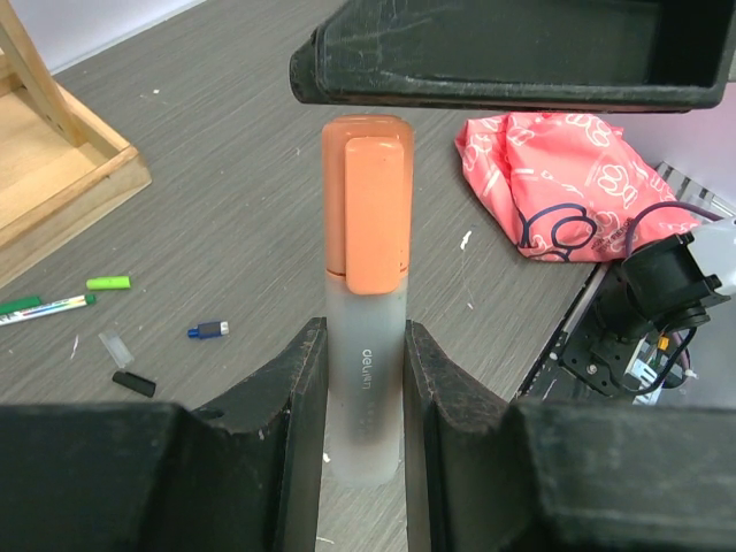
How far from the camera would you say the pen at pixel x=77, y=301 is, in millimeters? 452 millimeters
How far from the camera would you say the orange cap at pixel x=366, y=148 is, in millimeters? 108 millimeters
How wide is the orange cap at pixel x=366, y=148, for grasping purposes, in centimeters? 2.2 centimeters
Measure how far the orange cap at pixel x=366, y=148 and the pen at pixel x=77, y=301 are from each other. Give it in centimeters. 45.5 centimeters
